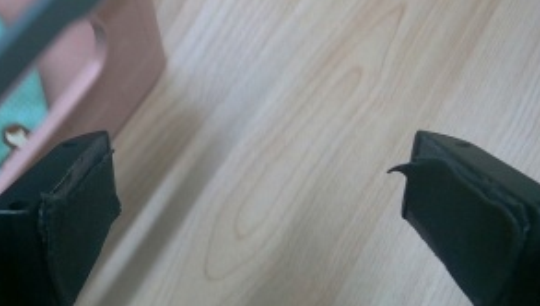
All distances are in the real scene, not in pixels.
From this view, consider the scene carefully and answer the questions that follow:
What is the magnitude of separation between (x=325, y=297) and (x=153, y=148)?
0.337 feet

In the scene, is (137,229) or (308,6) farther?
(308,6)

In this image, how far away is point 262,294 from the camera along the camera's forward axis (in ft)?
0.54

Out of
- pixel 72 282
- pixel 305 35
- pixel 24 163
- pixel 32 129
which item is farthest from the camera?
pixel 305 35

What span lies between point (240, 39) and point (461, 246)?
16.1 cm

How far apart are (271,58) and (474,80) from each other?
0.10 metres

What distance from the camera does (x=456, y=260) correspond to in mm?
89

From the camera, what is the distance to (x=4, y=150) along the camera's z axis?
0.513 ft

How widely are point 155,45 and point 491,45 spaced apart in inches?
6.65

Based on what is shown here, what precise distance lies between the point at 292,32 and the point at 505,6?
0.377 ft

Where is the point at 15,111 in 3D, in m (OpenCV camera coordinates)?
(-0.110, -0.018, 0.162)

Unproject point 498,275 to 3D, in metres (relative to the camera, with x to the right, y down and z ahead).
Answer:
(0.041, 0.022, 0.076)

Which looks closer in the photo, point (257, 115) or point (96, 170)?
point (96, 170)

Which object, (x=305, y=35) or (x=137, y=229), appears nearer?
(x=137, y=229)

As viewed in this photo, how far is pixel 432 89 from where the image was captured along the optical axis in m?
0.20

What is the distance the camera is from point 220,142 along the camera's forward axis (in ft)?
0.63

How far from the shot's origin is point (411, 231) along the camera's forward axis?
177 mm

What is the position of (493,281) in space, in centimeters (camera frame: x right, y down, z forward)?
(4.1, 2.4, 7.7)

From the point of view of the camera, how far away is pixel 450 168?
9.0cm

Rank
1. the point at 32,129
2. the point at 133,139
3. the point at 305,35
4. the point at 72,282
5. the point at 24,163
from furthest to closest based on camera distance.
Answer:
the point at 305,35, the point at 133,139, the point at 32,129, the point at 24,163, the point at 72,282

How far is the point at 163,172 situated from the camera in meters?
0.18

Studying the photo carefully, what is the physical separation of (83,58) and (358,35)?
14.7 centimetres

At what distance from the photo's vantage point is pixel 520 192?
0.248ft
